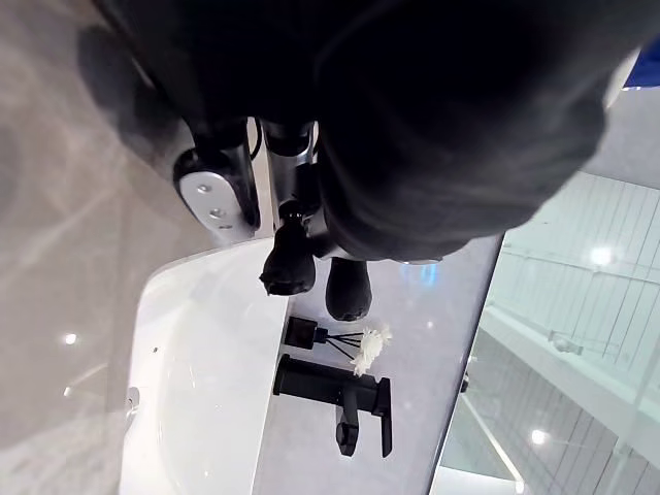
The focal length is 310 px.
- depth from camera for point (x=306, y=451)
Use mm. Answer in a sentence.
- The estimated depth of point (x=306, y=451) from the camera is 496 millimeters.
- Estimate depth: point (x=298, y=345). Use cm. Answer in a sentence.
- From the lens, point (x=298, y=345) is about 46.9 centimeters away.
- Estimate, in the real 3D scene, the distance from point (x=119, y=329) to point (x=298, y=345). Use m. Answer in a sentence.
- The distance separating point (x=119, y=329) and point (x=298, y=345) is roughly 0.393 meters.
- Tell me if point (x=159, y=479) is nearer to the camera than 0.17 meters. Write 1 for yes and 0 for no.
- 0
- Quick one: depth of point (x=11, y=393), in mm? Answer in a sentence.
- The camera is separated from point (x=11, y=393) by 63 millimeters.
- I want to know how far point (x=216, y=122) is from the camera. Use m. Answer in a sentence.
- Point (x=216, y=122) lies at roughly 0.075 meters from the camera.
